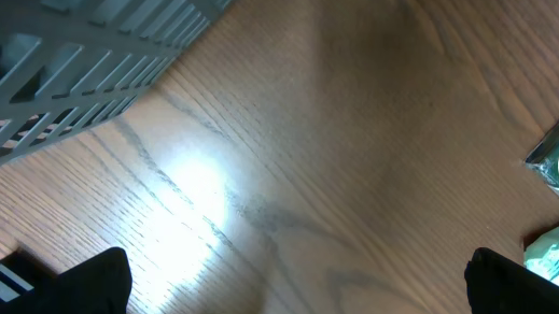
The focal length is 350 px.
Q1. How far does the camera sit from the spot at (238,254)? A rough figure will do.
A1. Approx. 33 cm

Q2. Does the spot at (129,14) lie farther from the camera than the spot at (558,267)? (yes/no)
A2. No

Q3. Can you estimate how far the spot at (129,14) is from the spot at (307,56)? A rough figure will do.
A3. Approx. 18 cm

Q4. Check whether the distance from the camera to the spot at (47,56) exceeds 20 cm. (yes/no)
A4. No

Q5. Depth reading at the spot at (317,59)? A rough figure will do.
A5. Approx. 30 cm

